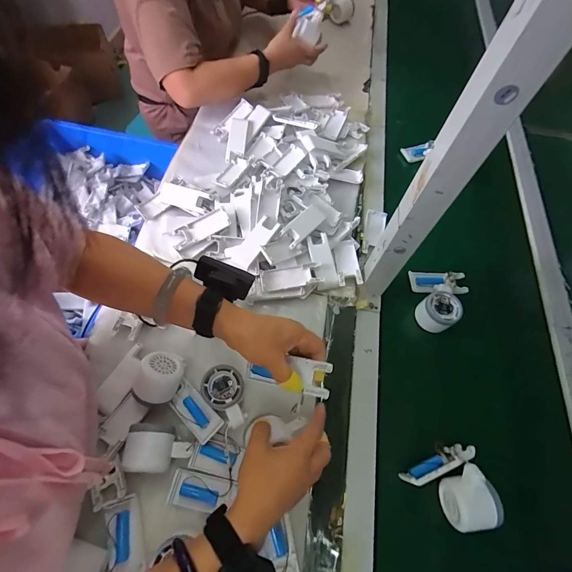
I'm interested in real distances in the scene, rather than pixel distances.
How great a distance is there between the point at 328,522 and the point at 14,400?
392mm

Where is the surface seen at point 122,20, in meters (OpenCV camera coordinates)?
(-0.340, -0.555, 0.671)

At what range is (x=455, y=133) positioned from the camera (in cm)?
31.3

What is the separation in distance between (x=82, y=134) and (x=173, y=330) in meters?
0.621

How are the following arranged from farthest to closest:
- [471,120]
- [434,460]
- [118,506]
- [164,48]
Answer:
[164,48] > [434,460] > [118,506] > [471,120]

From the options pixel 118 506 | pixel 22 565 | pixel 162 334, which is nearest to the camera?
pixel 22 565

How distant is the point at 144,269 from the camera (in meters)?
0.368

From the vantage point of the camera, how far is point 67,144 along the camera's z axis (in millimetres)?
829

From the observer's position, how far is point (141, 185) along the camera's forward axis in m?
0.850

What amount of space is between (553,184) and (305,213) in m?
0.869

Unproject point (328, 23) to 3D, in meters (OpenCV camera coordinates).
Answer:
(0.118, -0.732, 0.906)

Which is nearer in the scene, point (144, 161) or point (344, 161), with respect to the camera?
point (344, 161)

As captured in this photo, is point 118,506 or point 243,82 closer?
point 118,506

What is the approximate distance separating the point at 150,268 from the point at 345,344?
0.340 meters

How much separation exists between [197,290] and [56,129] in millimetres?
750

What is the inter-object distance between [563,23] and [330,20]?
0.905 meters

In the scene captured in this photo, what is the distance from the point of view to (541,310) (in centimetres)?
61.5

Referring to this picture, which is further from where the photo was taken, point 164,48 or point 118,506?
point 164,48

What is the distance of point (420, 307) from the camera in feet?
1.874

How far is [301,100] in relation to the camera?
76.5 cm

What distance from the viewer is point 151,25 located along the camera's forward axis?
66.3 centimetres

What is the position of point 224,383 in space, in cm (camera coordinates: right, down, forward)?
(-8.4, 13.3, 45.8)

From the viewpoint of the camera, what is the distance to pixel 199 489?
1.402ft
